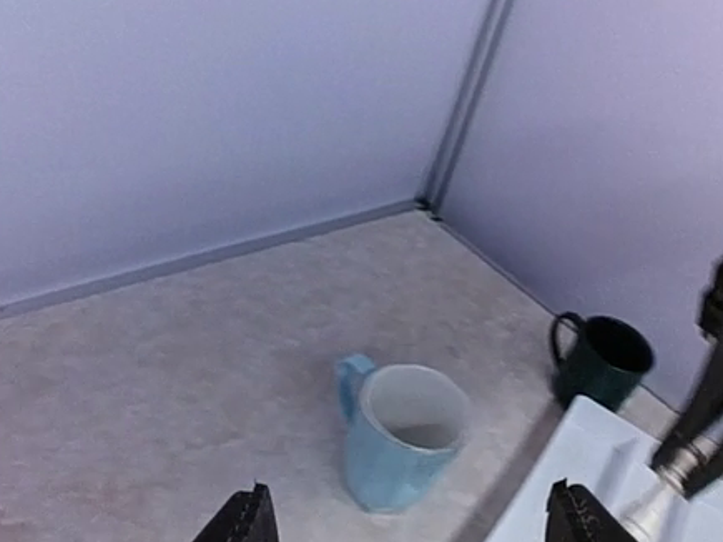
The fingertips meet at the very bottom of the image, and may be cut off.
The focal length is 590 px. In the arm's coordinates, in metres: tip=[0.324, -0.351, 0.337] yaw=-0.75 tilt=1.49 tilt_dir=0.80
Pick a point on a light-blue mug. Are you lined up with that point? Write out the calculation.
Light-blue mug: at (406, 414)
Where the gripper would land if it went straight down: below the picture
Error right in the picture ≈ 0.072 m
Error up in the picture ≈ 0.251 m
Picture right, in the arm's axes = (cos(yaw), sin(yaw)) = (cos(-0.75), sin(-0.75)) = (0.732, -0.682)
Picture up, in the arm's axes = (-sin(yaw), cos(yaw)) = (0.682, 0.732)
Move = error right * picture right + error up * picture up = 0.072 * (0.732, -0.682) + 0.251 * (0.682, 0.732) = (0.224, 0.135) m
New position = tip + move = (0.324, -0.351) + (0.224, 0.135) = (0.548, -0.216) m
Length of the move = sqrt(0.224^2 + 0.135^2) = 0.262 m
Lined up (within 0.02 m)? 0.262 >= 0.02, so no
